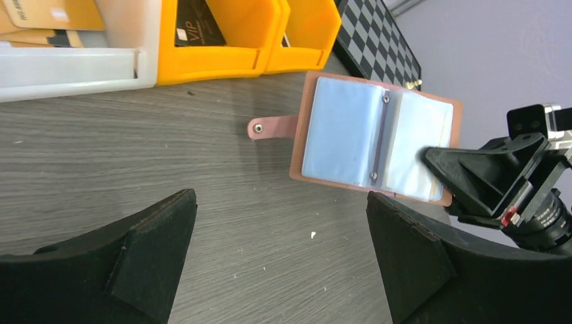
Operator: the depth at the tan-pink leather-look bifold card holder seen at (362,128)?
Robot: About 260 millimetres.
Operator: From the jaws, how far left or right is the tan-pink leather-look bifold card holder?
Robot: Right by 72 millimetres.
